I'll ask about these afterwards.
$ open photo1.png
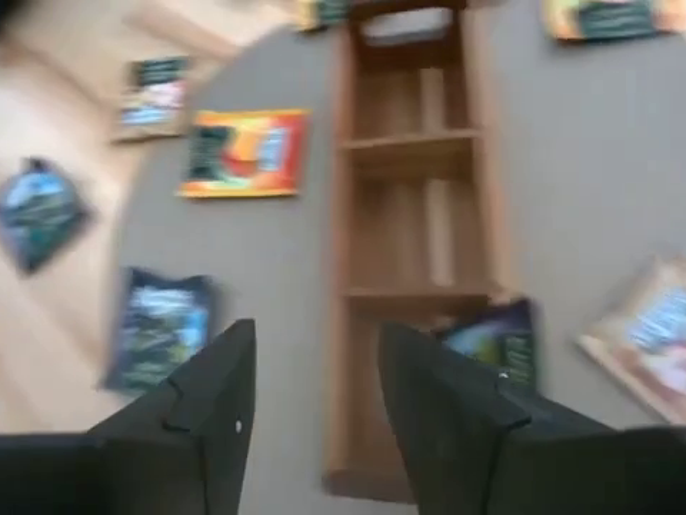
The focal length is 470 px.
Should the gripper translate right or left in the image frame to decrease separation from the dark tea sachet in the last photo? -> left
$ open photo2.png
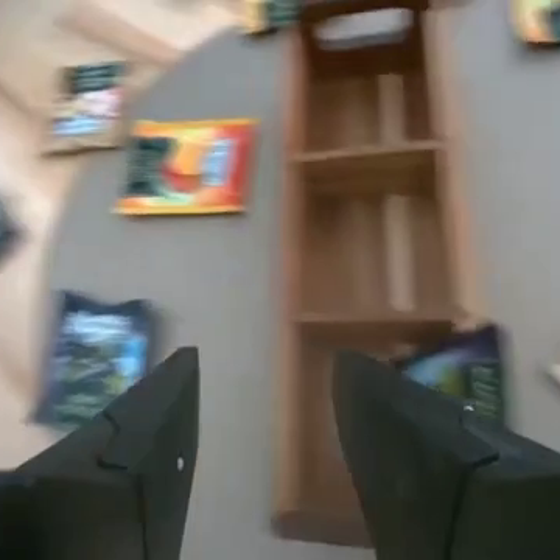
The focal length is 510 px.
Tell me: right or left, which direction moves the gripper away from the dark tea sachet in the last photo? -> right
